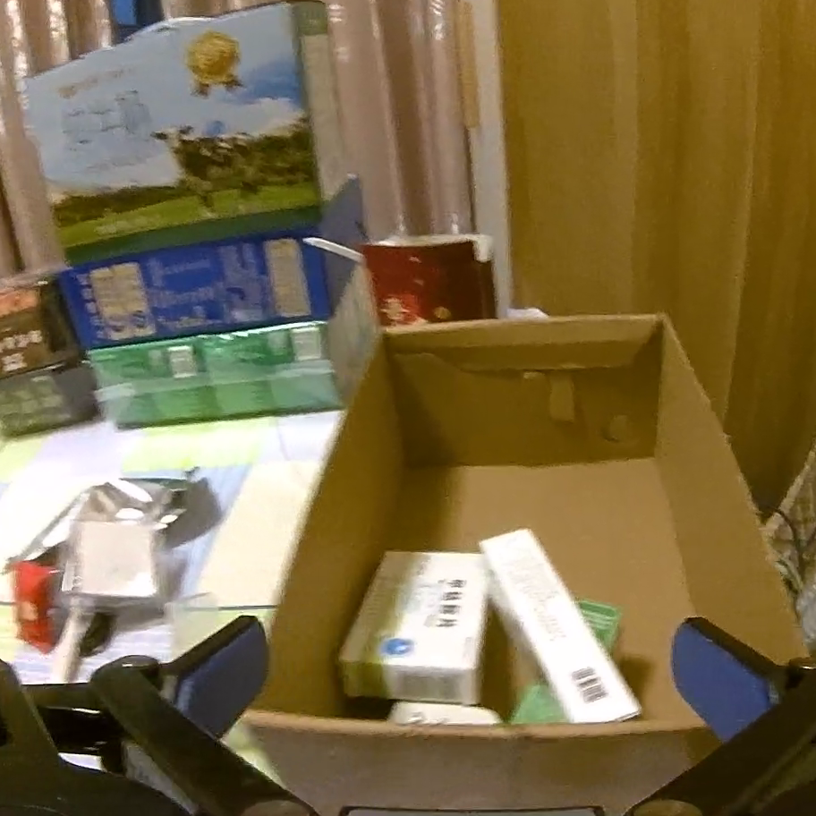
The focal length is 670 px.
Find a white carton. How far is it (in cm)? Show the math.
Position in the image: (539, 614)
Opposite edges: (523, 650), (582, 614)
Size in the image = √((582 − 523)² + (650 − 614)²) = 69 px
Physical size ≈ 3.1 cm
Depth = focal length × physical size / size in the image = 670 × 3.1 / 69 = 30.1 cm
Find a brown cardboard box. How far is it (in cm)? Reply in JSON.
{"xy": [579, 432], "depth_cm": 51.6}
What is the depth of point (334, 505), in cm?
35.3
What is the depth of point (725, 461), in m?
0.328
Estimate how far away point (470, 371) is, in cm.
49.1
